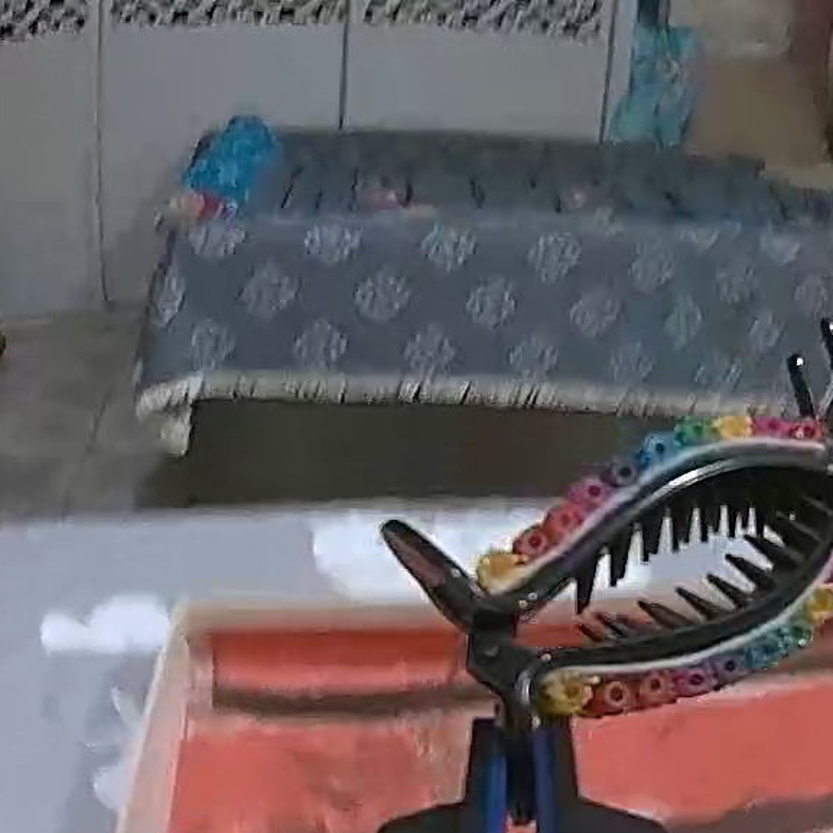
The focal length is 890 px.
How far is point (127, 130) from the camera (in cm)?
281.8
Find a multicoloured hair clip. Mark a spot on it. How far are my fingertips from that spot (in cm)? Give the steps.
Where the fingertips would meet: pixel (512, 742), depth ≈ 13.1 cm
Multicoloured hair clip: pixel (773, 482), depth ≈ 13.2 cm
Ahead = object depth - fingertip depth = 13.2 - 13.1 = 0.1 cm
Right of the fingertips ≈ 4.0 cm
Down from the fingertips ≈ -3.9 cm
Distance = √(ahead² + right² + down²) = √(0.1² + 4.0² + (-3.9)²) = 5.6 cm
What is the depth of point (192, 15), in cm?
269.6
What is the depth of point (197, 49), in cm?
275.9
